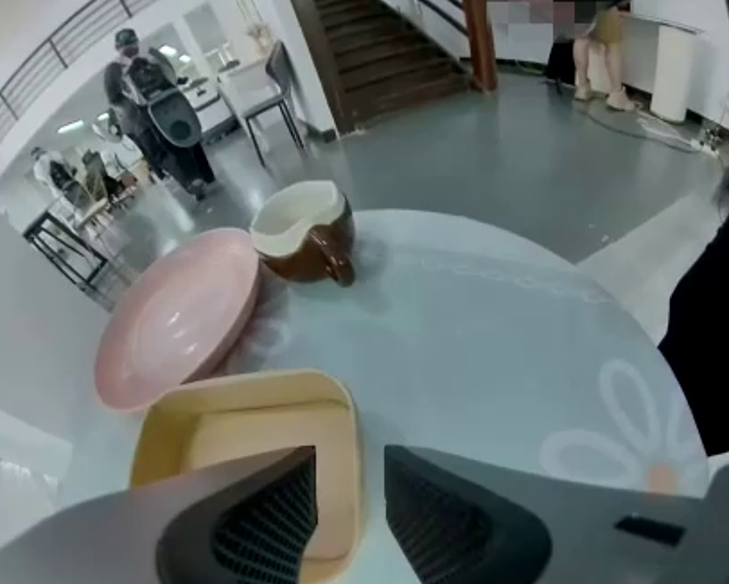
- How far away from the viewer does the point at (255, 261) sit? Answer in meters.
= 0.261
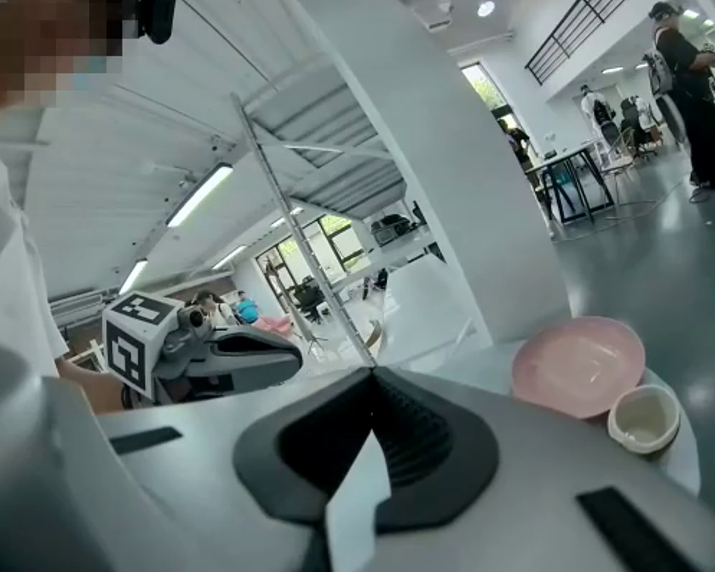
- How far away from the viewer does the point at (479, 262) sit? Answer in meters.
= 0.475
